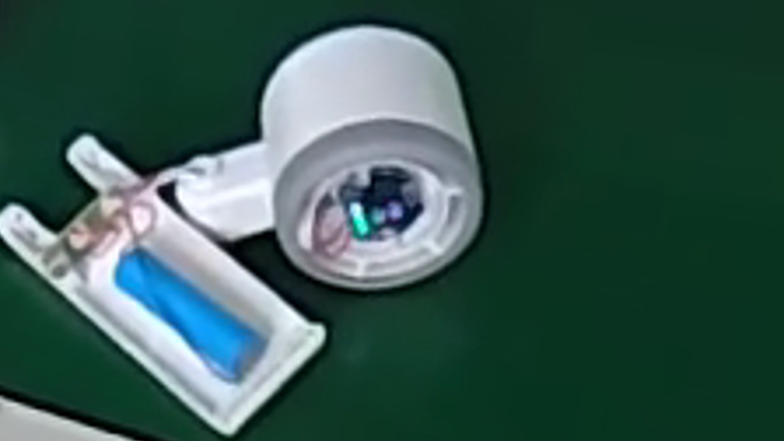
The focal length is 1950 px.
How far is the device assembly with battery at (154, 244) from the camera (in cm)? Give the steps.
Endpoints: (100, 332), (445, 57)
True size ~ 12.6 cm
Size in the image = sqrt((445 - 100)**2 + (332 - 57)**2) = 441 px
Depth = focal length * true size / size in the image = 1950 * 12.6 / 441 = 55.7 cm
